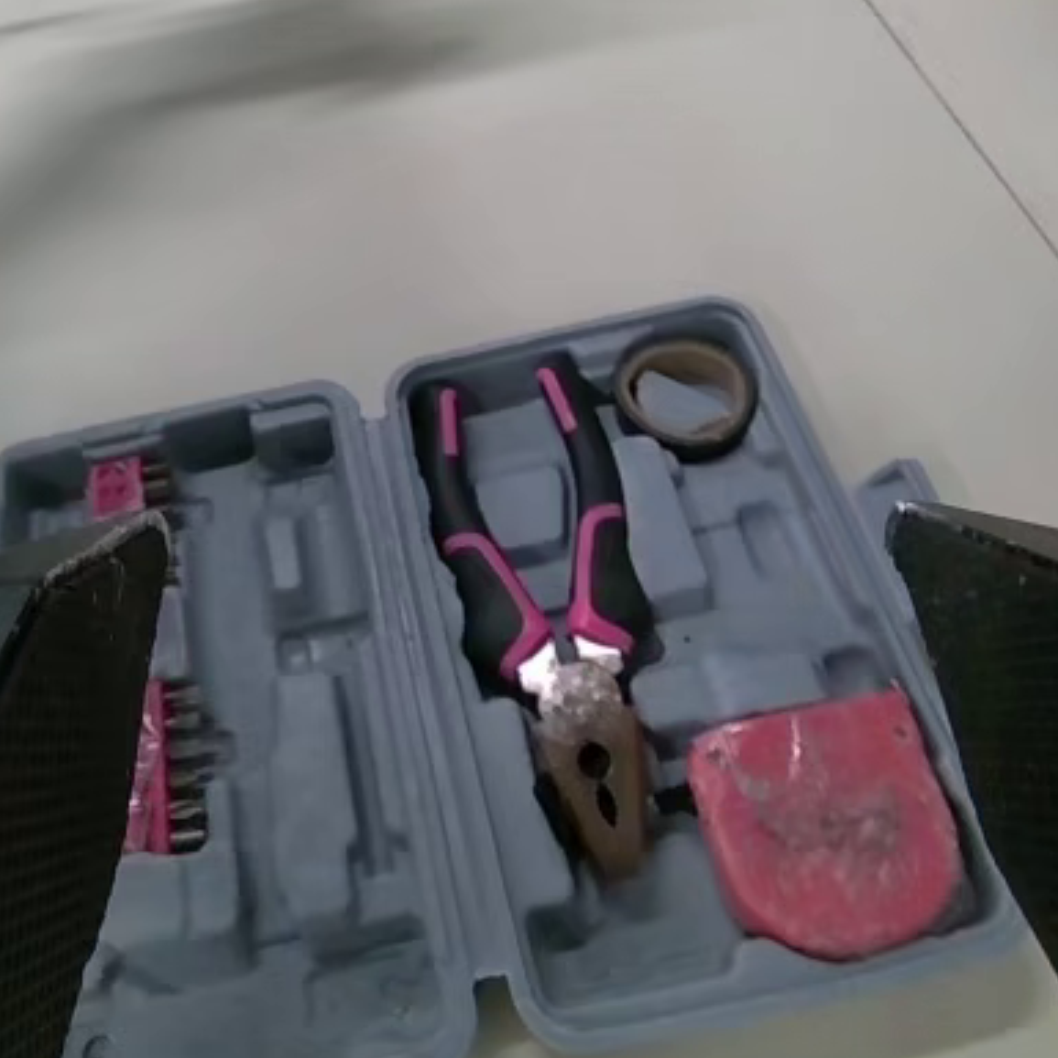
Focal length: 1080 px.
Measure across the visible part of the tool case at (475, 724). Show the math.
True size ~ 18.7 cm
Endpoints: (401, 371), (542, 1038)
Apparent size = sqrt((542 - 401)**2 + (1038 - 371)**2) = 682 px
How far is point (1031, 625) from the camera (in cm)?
8.0
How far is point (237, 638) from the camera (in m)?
0.304
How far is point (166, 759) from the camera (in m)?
0.281
